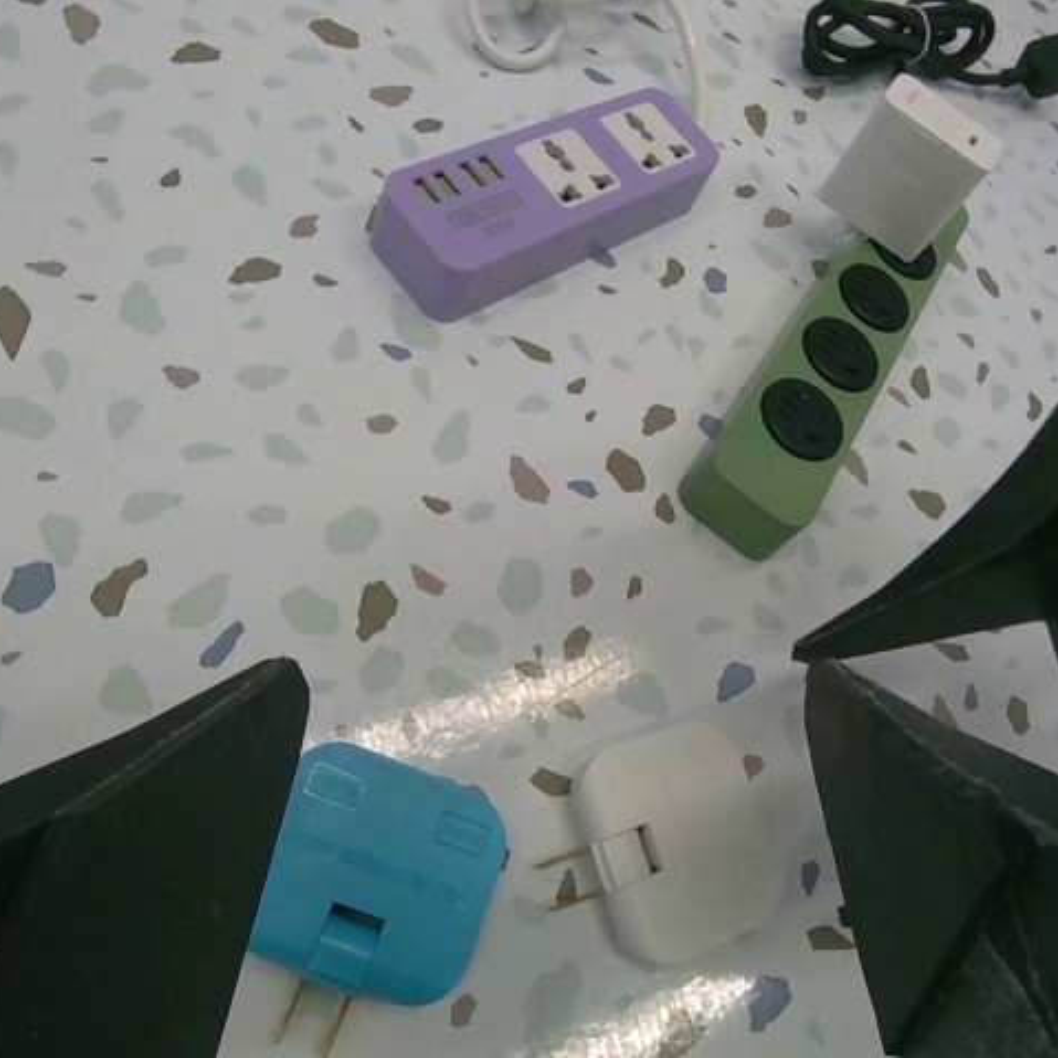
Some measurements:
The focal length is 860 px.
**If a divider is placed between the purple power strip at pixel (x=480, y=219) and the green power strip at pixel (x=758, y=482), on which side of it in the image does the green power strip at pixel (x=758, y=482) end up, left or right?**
Right.

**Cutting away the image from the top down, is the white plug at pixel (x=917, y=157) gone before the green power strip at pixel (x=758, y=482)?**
Yes.

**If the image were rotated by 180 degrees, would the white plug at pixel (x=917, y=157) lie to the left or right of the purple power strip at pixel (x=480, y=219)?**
Left.

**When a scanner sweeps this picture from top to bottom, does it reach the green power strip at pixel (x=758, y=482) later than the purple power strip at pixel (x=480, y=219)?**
Yes.

